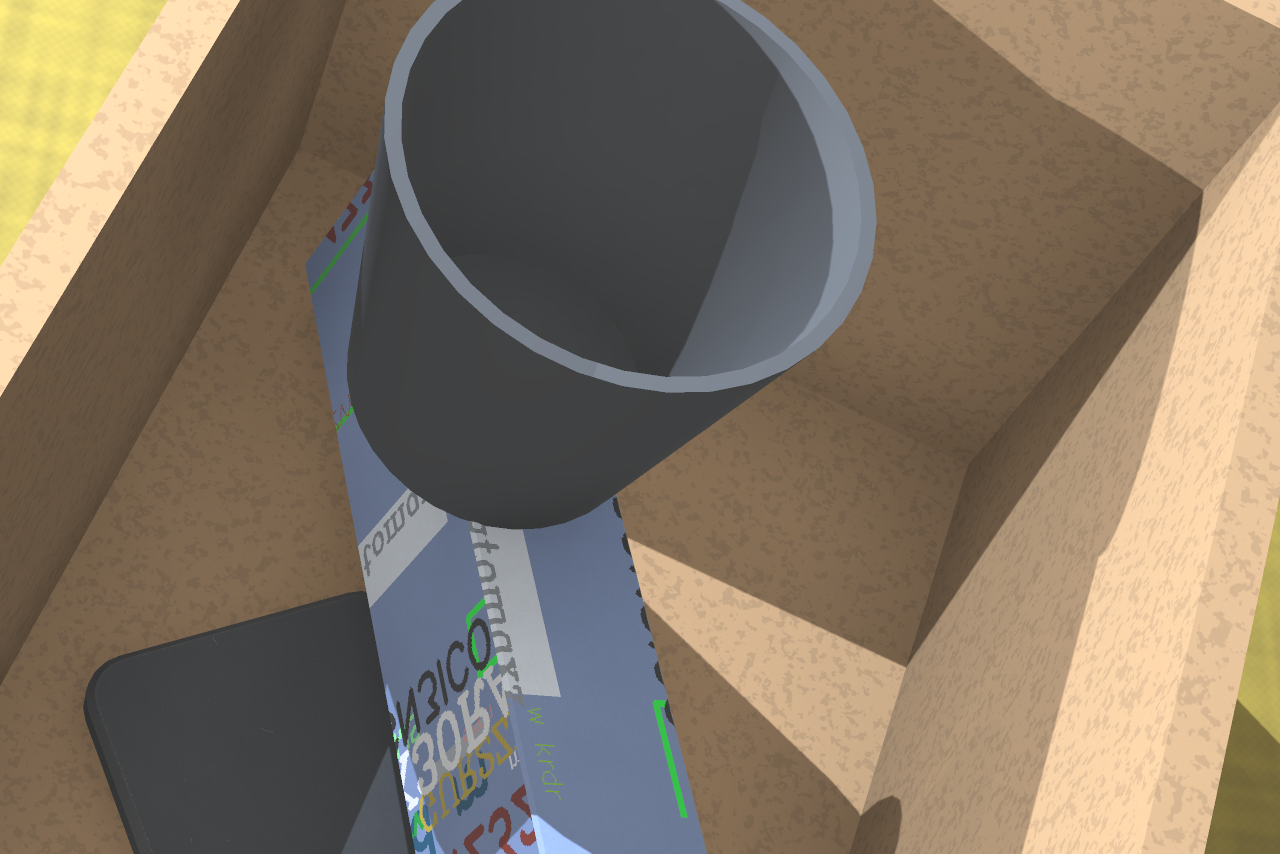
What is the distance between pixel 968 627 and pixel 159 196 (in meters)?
0.21

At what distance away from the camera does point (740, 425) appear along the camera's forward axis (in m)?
0.59

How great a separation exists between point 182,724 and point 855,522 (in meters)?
0.17

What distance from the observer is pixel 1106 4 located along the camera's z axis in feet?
1.58

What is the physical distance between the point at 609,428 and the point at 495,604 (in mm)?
62

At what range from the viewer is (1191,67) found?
486 millimetres

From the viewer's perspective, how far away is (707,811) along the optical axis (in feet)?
1.77

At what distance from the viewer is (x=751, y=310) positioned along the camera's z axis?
477 millimetres

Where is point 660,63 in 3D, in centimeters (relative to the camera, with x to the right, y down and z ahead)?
(0.4, -7.0, 47.4)

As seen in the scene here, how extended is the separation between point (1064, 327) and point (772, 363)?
15.2 cm

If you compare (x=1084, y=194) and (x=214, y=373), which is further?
(x=214, y=373)

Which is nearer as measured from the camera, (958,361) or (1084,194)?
(1084,194)

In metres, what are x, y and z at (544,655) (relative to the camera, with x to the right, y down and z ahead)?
(-0.019, 0.044, 0.480)

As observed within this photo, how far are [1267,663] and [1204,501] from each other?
0.678ft

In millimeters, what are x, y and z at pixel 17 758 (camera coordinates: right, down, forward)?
(-126, 67, 500)

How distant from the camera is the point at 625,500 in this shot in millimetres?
574

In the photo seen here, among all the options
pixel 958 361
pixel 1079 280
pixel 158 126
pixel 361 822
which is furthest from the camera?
pixel 958 361

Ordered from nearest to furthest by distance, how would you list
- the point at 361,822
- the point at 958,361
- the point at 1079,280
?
the point at 361,822, the point at 1079,280, the point at 958,361

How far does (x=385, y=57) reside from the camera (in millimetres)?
560

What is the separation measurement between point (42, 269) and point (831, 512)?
0.874ft

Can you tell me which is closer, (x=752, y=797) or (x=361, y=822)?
(x=361, y=822)

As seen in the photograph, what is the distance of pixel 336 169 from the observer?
0.60 metres

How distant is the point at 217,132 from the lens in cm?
44.5
